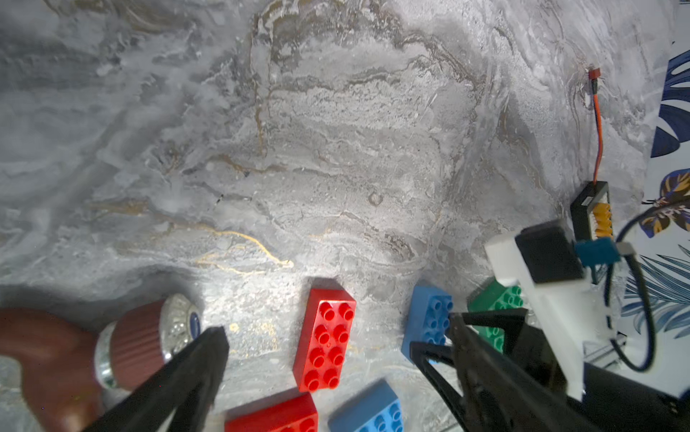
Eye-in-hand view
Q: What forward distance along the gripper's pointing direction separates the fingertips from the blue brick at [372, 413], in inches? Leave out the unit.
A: 1.9
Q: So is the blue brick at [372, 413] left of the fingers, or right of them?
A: right
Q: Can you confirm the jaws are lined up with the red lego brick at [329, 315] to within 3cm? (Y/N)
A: N
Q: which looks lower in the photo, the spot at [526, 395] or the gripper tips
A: the spot at [526, 395]
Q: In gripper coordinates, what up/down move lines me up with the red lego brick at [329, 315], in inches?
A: down 2.2
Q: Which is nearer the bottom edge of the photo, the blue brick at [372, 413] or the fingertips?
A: the blue brick at [372, 413]
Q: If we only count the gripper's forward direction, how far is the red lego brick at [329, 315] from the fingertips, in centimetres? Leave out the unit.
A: 5.8
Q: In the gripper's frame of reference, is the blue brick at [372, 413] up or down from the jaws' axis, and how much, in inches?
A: down 6.3
